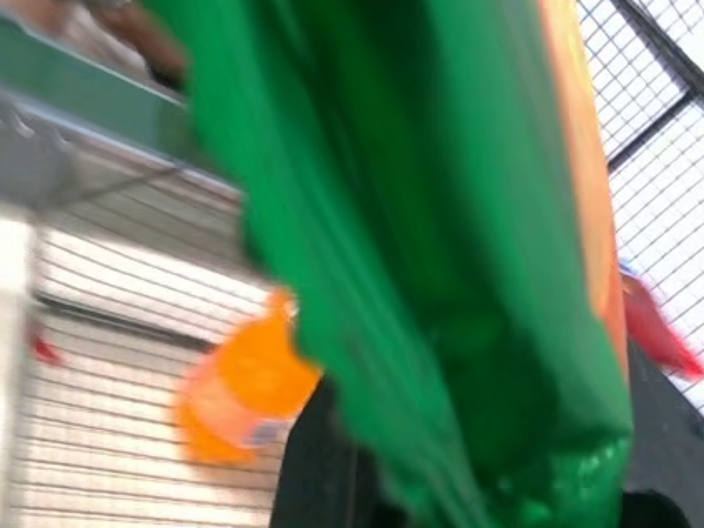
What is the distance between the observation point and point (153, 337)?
429 mm

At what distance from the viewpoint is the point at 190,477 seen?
379 mm

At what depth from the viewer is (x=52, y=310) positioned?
0.395 m

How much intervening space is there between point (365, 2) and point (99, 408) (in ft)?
1.195

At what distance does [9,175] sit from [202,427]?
195 mm

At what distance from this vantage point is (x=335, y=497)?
6.2 centimetres

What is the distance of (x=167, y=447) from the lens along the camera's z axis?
38.2 cm

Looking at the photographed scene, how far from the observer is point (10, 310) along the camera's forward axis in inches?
14.84

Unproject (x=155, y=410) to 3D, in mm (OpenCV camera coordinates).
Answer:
(-114, 85, 394)

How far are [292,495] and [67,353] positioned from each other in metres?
0.354

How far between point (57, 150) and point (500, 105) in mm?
406

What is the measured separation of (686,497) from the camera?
0.059 m

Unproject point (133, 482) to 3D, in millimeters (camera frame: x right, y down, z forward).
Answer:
(-114, 115, 356)

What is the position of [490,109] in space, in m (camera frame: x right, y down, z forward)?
(0.012, -0.013, 0.053)

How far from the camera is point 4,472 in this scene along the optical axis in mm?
316

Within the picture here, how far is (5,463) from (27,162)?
0.599 ft

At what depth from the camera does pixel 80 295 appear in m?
0.415

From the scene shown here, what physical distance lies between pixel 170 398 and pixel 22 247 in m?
0.129
